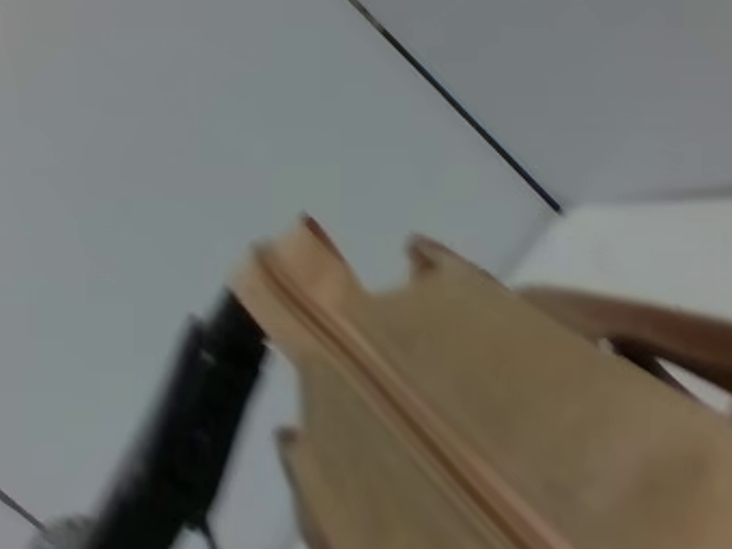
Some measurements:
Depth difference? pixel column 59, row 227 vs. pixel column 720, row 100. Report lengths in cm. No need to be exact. Approx. 13 cm.
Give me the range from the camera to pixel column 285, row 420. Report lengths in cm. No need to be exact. Approx. 88 cm.
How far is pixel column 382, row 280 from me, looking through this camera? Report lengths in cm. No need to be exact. Approx. 91 cm.
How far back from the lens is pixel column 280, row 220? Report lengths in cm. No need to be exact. Approx. 88 cm.
